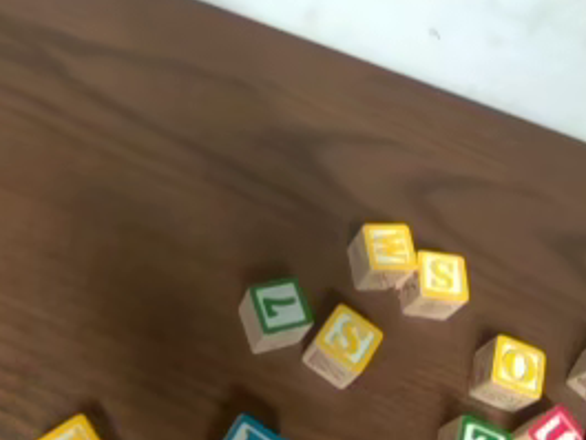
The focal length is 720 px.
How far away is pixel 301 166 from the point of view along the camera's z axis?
49.0 centimetres

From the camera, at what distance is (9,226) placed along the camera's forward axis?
1.363 feet

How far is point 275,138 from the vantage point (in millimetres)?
496

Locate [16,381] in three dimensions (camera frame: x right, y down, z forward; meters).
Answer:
(-0.147, 0.086, 0.374)

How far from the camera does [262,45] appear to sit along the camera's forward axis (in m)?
0.535

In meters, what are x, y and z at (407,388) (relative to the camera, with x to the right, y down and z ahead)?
(0.066, 0.098, 0.431)

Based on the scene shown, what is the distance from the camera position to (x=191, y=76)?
1.655ft

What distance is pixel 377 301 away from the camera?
17.83 inches

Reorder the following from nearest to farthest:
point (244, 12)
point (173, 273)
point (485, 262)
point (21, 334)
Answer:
point (21, 334) → point (173, 273) → point (485, 262) → point (244, 12)

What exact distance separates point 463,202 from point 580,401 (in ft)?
0.477

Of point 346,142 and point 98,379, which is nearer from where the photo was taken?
point 98,379

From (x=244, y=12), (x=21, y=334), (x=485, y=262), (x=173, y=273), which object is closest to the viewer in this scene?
(x=21, y=334)

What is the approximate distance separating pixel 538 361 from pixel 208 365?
0.188 m

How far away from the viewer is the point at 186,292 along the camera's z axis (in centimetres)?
42.4

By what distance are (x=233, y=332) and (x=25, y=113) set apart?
0.649ft

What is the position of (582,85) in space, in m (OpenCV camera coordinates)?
(0.206, -0.097, 0.527)

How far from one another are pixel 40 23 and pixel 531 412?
413 mm

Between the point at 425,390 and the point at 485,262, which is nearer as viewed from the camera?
the point at 425,390

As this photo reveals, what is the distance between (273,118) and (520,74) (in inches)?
7.25

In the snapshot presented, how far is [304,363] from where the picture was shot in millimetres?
421

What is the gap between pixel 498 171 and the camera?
20.90 inches

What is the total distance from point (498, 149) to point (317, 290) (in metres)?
0.192

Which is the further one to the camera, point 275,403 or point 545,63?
point 545,63
